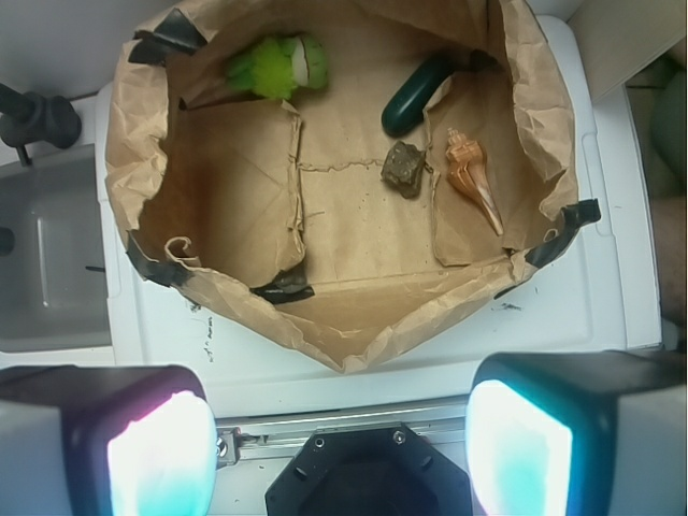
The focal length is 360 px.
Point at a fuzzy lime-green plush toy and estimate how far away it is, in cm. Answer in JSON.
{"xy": [281, 65], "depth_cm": 24.5}
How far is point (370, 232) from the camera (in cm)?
28.0
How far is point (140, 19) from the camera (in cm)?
23.5
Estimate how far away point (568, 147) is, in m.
0.168
